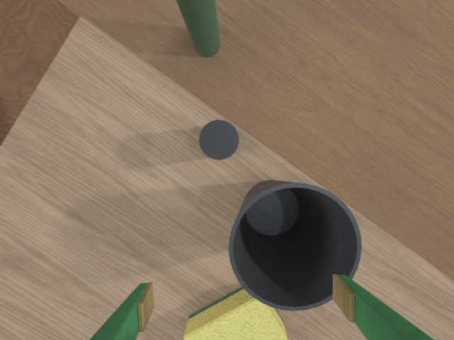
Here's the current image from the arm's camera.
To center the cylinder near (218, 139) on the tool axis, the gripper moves 12 millimetres to the left and 78 millimetres up.
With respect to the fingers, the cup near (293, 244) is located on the right.
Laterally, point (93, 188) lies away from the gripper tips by 147 millimetres to the left.
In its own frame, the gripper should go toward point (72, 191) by 170 millimetres to the left and 24 millimetres up.
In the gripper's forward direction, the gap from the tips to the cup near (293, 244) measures 127 millimetres.
